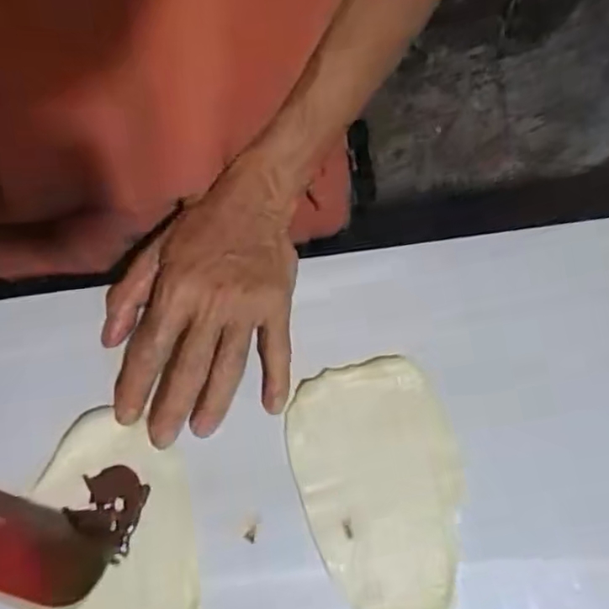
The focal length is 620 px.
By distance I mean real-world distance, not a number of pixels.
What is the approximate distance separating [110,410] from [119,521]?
63 millimetres

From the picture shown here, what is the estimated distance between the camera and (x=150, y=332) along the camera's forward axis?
356mm

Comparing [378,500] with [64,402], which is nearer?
[378,500]

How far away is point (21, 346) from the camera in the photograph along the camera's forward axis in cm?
43.4

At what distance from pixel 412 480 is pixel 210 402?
127 mm

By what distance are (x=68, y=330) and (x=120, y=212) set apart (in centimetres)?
10.4

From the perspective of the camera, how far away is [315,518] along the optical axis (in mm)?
357

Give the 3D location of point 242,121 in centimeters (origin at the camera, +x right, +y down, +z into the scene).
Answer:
(-3.7, -11.1, 37.4)

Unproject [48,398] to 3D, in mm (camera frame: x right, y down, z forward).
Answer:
(-175, 64, 433)

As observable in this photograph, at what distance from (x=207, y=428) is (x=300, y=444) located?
56mm

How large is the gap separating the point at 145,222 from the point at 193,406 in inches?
5.35

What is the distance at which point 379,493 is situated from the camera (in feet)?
1.185

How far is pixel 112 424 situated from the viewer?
37.2cm

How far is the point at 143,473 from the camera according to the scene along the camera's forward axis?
1.212 feet

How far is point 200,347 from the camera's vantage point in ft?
1.161

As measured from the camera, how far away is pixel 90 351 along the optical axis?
45.4 cm

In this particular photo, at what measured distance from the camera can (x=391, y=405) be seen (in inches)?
14.69

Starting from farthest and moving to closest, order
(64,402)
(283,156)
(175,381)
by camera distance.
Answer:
(64,402), (283,156), (175,381)

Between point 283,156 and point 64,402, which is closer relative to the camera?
point 283,156

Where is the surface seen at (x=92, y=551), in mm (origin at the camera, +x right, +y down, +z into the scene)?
(-116, 136, 348)

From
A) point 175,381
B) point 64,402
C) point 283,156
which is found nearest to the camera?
point 175,381

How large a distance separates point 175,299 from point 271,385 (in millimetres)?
76

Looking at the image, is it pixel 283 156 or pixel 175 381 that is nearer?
pixel 175 381
